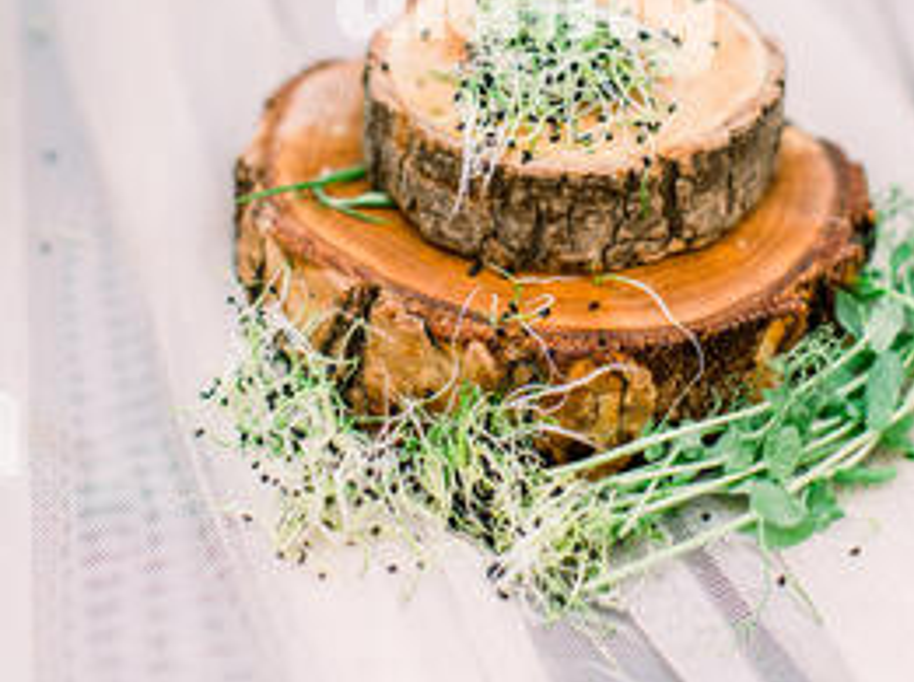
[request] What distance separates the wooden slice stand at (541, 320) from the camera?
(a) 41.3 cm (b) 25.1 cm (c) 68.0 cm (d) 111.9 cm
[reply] (c) 68.0 cm
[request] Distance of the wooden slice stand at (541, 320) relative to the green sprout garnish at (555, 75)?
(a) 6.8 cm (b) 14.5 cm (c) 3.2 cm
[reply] (a) 6.8 cm
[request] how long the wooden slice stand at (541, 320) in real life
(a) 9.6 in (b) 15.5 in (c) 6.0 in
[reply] (c) 6.0 in
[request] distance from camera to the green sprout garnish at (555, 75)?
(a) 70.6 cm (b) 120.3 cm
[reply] (a) 70.6 cm
